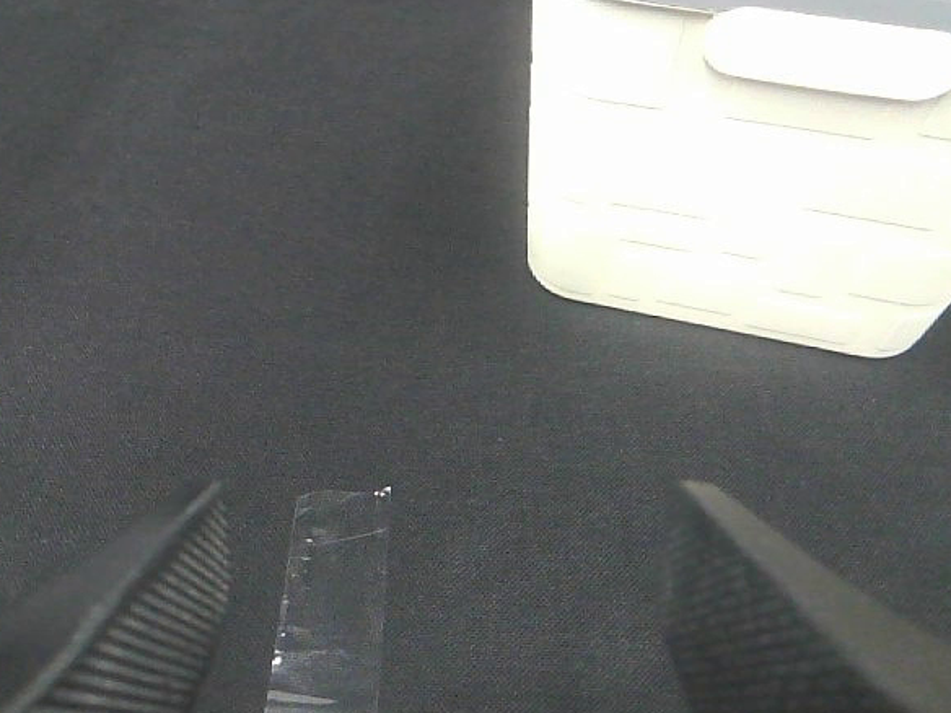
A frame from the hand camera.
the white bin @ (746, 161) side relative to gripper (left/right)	right
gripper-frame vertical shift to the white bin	up by 1.6 cm
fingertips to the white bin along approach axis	24.1 cm
